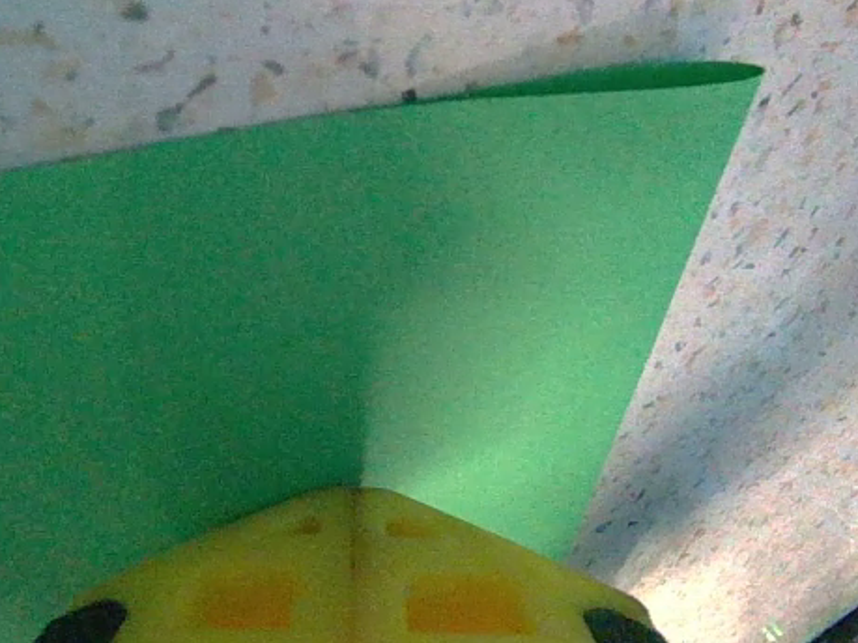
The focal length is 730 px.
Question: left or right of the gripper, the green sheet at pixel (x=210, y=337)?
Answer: left

